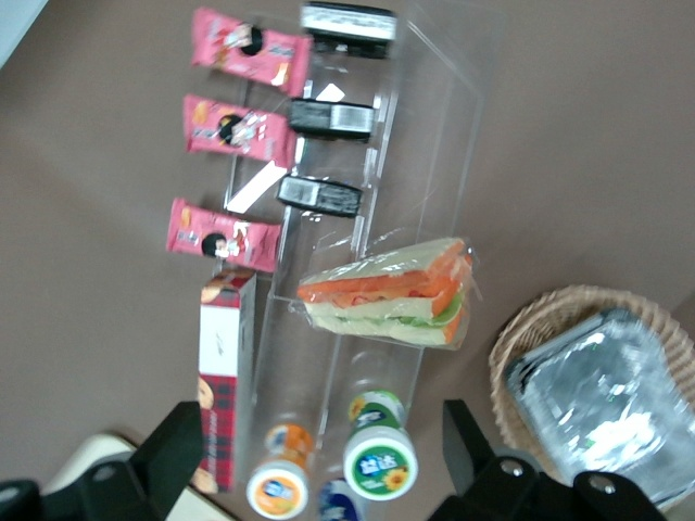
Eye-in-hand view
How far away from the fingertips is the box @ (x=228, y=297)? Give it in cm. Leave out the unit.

28.8

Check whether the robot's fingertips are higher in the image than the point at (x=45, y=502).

Yep

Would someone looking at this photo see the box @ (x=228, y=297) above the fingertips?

Yep

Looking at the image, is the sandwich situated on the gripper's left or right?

right

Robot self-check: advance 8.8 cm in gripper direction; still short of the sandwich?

Yep

